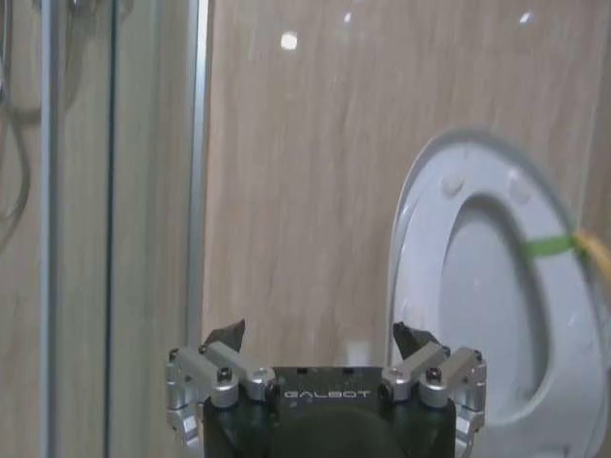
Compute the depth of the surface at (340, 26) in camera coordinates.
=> 83.9 cm
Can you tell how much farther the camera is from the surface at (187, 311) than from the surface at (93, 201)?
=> 37.4 cm
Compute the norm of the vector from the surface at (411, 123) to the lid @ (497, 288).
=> 41.3 cm
